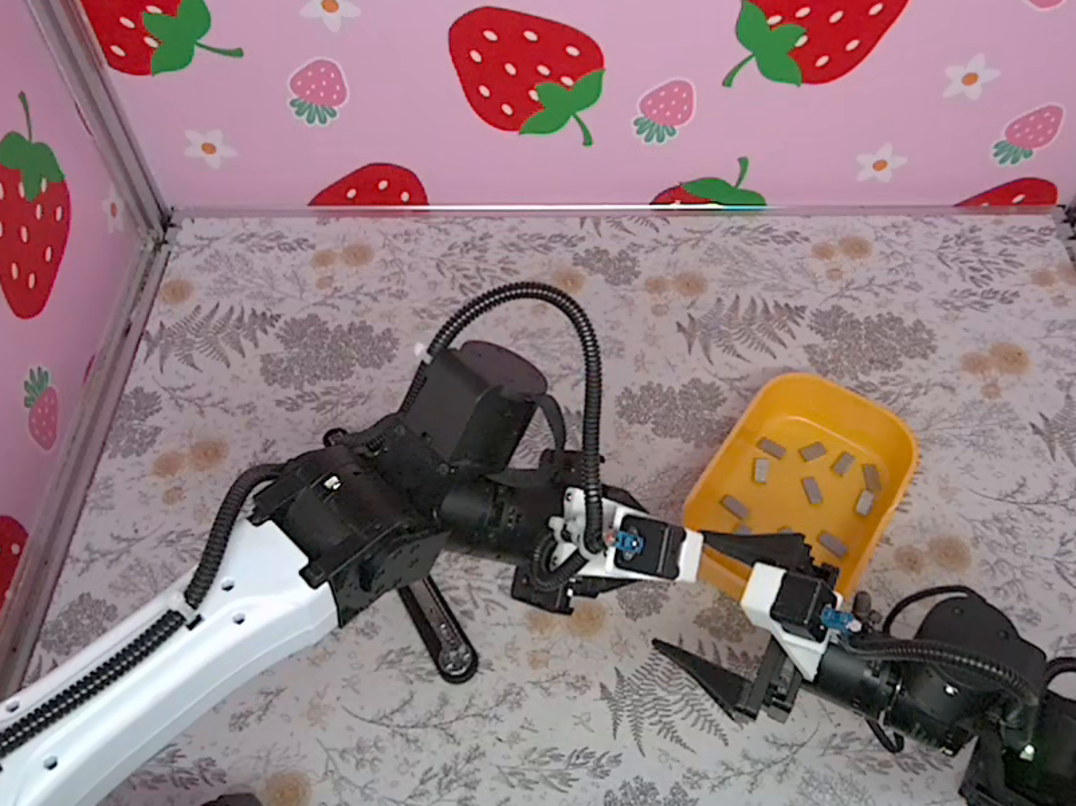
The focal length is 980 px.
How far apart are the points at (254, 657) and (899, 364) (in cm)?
81.4
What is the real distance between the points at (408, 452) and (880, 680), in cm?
34.1
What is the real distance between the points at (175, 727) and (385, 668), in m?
0.436
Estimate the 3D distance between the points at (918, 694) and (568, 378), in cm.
54.9
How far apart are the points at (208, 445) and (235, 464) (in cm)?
3.9
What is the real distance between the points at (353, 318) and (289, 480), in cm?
63.3
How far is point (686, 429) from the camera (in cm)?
104.0
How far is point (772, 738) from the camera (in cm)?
84.3
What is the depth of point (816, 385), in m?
0.994
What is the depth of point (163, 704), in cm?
44.7
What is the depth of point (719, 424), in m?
1.048
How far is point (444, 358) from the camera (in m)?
0.550
